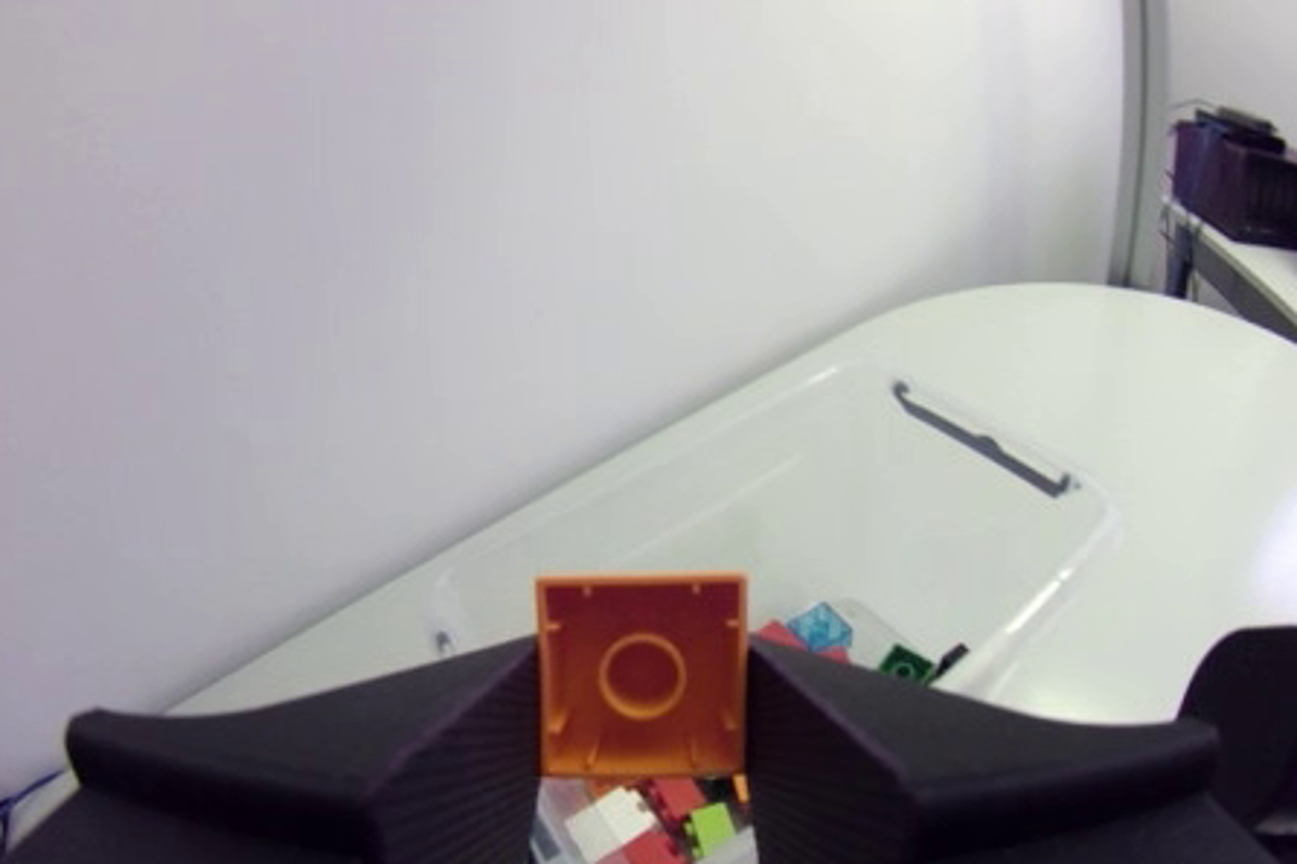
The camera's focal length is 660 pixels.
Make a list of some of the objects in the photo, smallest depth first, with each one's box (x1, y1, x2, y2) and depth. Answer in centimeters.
1. lime green toy block: [686, 803, 736, 858], 31.0 cm
2. red toy block: [643, 777, 707, 826], 32.6 cm

